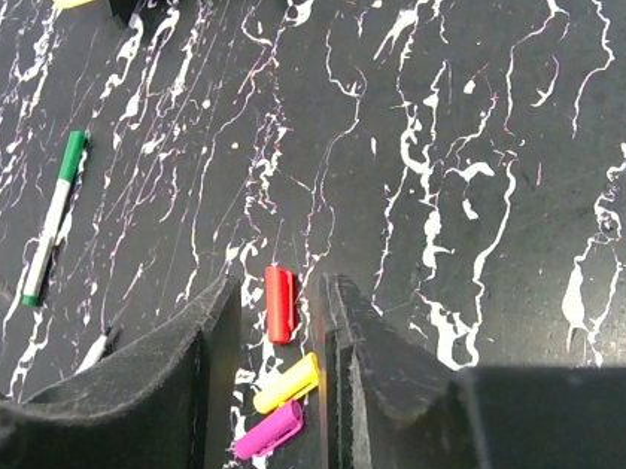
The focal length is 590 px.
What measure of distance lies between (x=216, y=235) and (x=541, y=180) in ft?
0.637

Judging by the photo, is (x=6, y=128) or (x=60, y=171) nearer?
(x=60, y=171)

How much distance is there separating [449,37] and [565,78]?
7.0cm

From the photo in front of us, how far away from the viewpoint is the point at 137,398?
6.8 centimetres

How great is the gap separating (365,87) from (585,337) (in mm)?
180

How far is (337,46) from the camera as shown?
0.359 meters

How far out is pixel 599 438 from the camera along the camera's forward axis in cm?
3.2

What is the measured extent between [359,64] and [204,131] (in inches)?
4.71

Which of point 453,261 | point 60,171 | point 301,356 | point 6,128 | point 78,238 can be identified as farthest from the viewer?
point 6,128

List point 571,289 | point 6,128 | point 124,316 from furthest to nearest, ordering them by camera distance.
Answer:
1. point 6,128
2. point 124,316
3. point 571,289

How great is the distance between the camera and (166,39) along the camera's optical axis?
0.455 meters

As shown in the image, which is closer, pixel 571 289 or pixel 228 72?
pixel 571 289

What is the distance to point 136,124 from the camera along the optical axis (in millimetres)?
443

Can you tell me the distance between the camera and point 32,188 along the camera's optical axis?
1.622 ft

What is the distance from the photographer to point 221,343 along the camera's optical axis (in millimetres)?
108

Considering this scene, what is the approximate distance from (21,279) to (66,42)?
0.736 ft

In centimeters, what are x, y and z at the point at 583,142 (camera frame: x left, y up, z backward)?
(-12.4, 4.2, -26.6)

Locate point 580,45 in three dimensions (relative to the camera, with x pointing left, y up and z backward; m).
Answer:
(-0.129, 0.091, -0.279)

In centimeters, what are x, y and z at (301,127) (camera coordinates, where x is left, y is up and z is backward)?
(0.7, 6.6, -35.7)

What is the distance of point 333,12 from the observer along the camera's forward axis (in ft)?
1.213

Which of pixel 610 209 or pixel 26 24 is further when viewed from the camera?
pixel 26 24

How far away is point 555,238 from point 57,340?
34.1 centimetres

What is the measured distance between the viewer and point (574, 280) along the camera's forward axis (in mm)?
252
